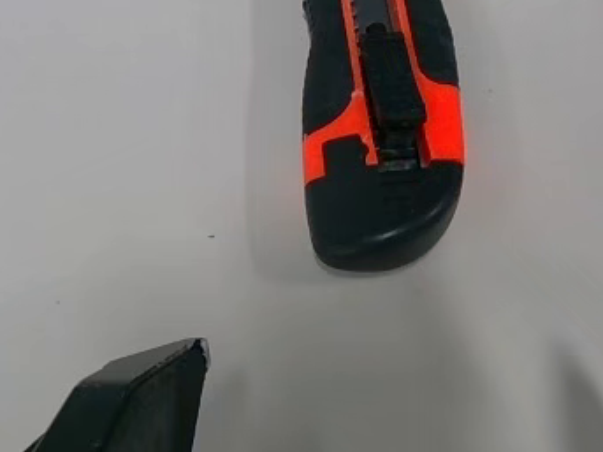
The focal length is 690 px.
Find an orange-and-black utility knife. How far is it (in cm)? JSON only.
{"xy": [385, 138], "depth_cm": 14.7}
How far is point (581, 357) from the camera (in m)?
0.140
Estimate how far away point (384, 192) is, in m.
0.142
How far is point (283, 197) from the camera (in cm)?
14.7
